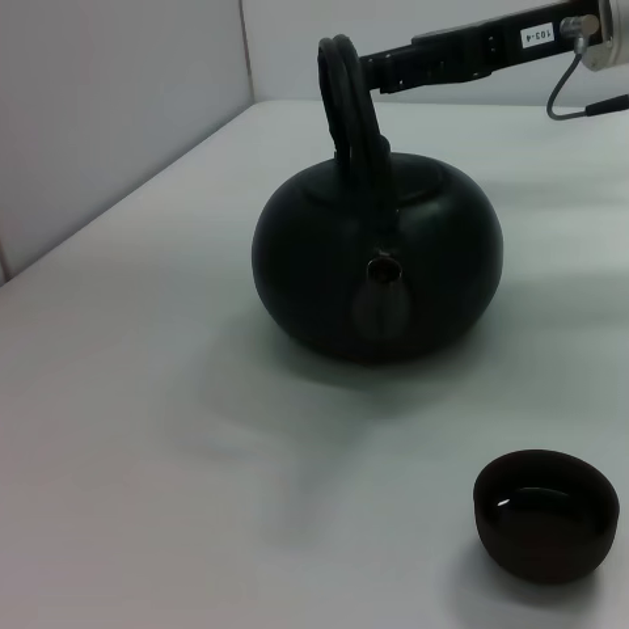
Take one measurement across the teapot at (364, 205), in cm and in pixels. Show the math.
Real span ≈ 11.6 cm
Edge pixels: (289, 179), (502, 253)
Span in pixels = sqrt((502 - 289)^2 + (253 - 179)^2) = 225 px
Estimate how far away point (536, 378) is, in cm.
40.0
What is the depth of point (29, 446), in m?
0.38
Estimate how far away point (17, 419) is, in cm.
39.9
